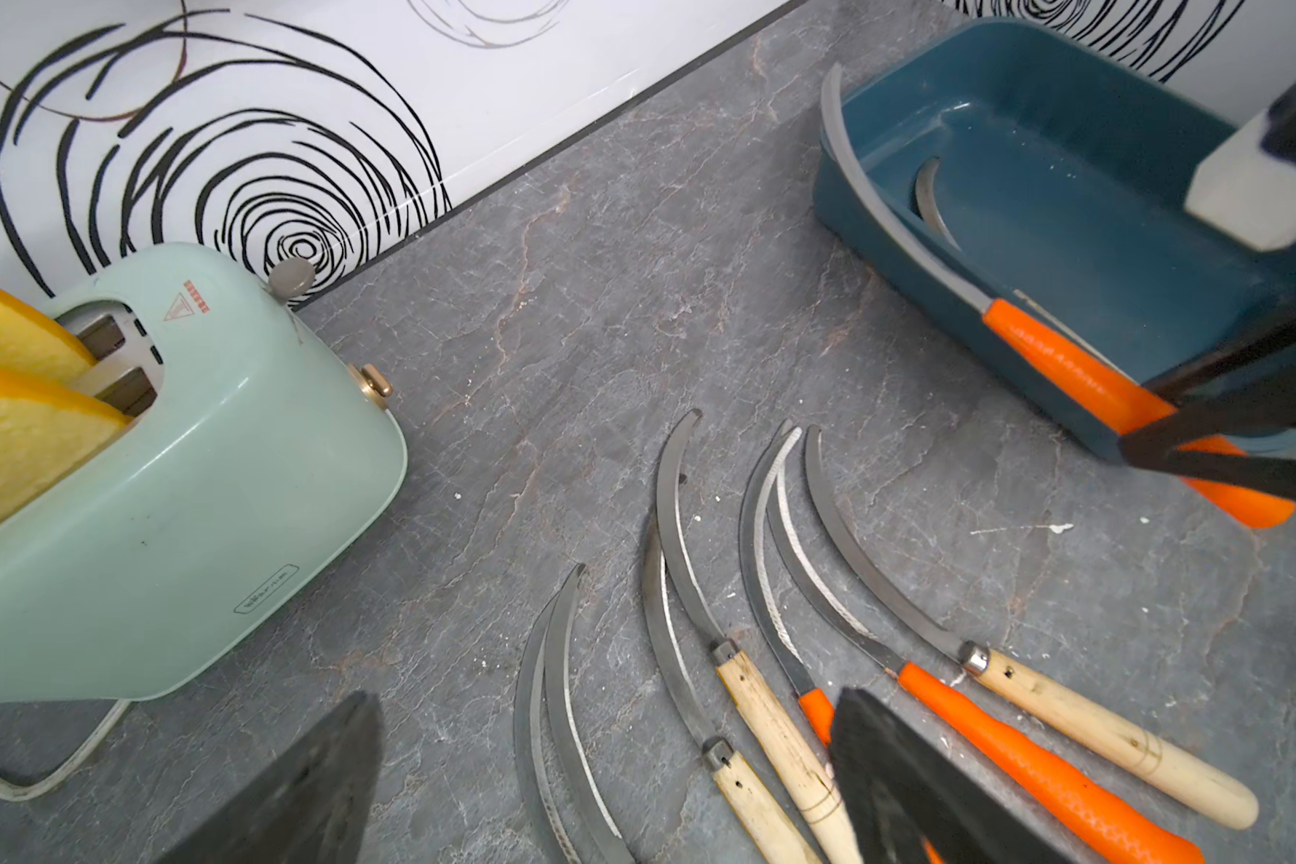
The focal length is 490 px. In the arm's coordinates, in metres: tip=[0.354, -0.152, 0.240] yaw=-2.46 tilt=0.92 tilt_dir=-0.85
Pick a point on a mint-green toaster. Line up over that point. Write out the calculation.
Mint-green toaster: at (122, 580)
Where the gripper would land: (628, 691)
Offset right in the picture ≈ -0.233 m
Offset up in the picture ≈ 0.046 m
Picture right, in the arm's axes = (cos(yaw), sin(yaw)) = (cos(-2.46), sin(-2.46)) = (-0.777, -0.630)
Picture up, in the arm's axes = (-sin(yaw), cos(yaw)) = (0.630, -0.777)
Move = offset right × picture right + offset up × picture up = -0.233 × (-0.777, -0.630) + 0.046 × (0.630, -0.777) = (0.210, 0.111) m
Goal = tip + move = (0.354, -0.152) + (0.210, 0.111) = (0.564, -0.041) m
Length of the move = √(0.210² + 0.111²) = 0.238 m
Lined up before the move (within 0.02 m)? 0.238 ≥ 0.02, so no
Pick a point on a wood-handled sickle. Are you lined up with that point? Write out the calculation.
Wood-handled sickle: at (1170, 768)
Where the gripper would land: (628, 691)
Offset right in the picture ≈ 0.287 m
Offset up in the picture ≈ -0.036 m
Picture right, in the arm's axes = (cos(yaw), sin(yaw)) = (cos(-2.46), sin(-2.46)) = (-0.777, -0.630)
Picture up, in the arm's axes = (-sin(yaw), cos(yaw)) = (0.630, -0.777)
Move = offset right × picture right + offset up × picture up = 0.287 × (-0.777, -0.630) + (-0.036) × (0.630, -0.777) = (-0.246, -0.153) m
Goal = tip + move = (0.354, -0.152) + (-0.246, -0.153) = (0.108, -0.305) m
Length of the move = √((-0.246)² + (-0.153)²) = 0.290 m
Lined up (within 0.02 m)? 0.290 ≥ 0.02, so no
